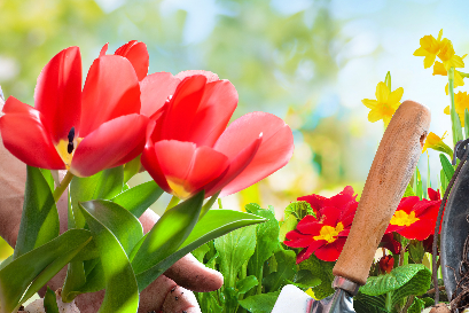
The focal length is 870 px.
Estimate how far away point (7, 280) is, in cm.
48.8
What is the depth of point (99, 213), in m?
0.464
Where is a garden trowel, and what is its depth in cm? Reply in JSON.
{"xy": [354, 261], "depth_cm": 63.9}
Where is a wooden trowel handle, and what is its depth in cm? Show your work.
Location: (384, 188)
Edge pixels: (348, 278), (416, 103)
Apparent span = √((416 - 348)² + (278 - 103)²) = 188 px
Real span ≈ 13.9 cm
Depth = focal length × real span / apparent span = 870 × 13.9 / 188 = 64.3 cm
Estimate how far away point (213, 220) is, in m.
0.513
